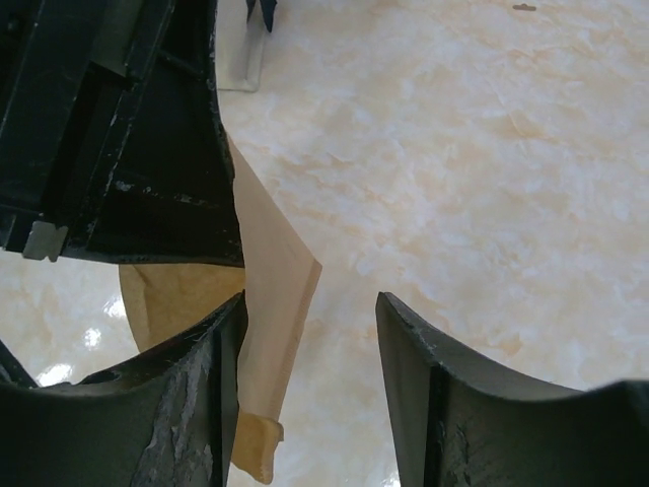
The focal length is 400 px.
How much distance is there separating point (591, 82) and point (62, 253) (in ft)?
1.590

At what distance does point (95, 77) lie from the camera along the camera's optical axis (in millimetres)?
95

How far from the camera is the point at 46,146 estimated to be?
8.5 centimetres

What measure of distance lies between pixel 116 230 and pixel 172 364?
5.9 centimetres

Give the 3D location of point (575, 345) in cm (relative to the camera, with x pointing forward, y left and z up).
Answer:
(32.2, -20.6, -8.1)

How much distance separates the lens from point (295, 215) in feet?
1.156

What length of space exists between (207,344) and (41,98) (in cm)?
6.3

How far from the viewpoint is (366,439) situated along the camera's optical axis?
29.8 centimetres

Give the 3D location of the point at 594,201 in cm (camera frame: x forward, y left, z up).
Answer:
(36.1, -24.9, 4.2)

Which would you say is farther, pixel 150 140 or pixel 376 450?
pixel 376 450

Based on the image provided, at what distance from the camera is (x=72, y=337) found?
31.8 centimetres

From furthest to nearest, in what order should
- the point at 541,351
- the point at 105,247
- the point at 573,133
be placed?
the point at 573,133
the point at 541,351
the point at 105,247

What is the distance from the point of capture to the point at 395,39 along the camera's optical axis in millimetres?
414

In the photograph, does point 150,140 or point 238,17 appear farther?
point 238,17

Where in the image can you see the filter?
[272,269]

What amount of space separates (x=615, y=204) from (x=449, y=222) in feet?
0.514

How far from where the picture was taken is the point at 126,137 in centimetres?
10.4

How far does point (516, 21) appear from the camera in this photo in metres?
0.425
